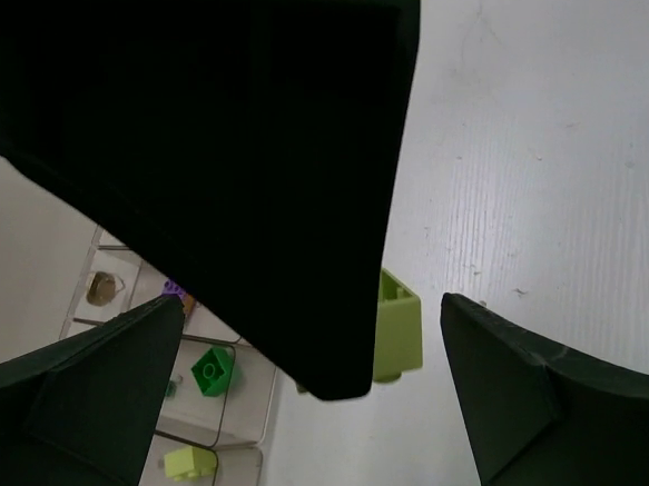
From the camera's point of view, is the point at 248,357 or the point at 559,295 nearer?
the point at 559,295

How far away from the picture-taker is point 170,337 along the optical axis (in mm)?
142

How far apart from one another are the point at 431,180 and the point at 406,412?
0.193 meters

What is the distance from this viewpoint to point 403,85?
70 millimetres

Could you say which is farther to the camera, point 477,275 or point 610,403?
point 477,275

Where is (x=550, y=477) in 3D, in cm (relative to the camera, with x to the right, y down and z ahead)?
(4.1, 4.3, 7.8)

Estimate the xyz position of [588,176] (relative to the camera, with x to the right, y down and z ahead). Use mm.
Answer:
(196, -49, 322)

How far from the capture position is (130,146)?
0.230 ft

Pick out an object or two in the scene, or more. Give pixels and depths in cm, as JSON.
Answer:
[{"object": "green brick", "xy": [214, 369], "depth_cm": 38.5}, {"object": "held brick", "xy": [399, 328], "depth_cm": 10.4}]

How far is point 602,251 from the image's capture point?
0.300 meters

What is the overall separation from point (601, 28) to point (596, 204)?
158 millimetres

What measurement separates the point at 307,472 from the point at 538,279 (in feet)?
0.755

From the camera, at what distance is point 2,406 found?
68mm

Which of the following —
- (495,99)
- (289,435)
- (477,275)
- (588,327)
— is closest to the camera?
(588,327)

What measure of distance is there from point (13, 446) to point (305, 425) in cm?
30.8

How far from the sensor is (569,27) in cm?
37.2

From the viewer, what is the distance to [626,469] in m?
0.060

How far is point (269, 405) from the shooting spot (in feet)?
1.220
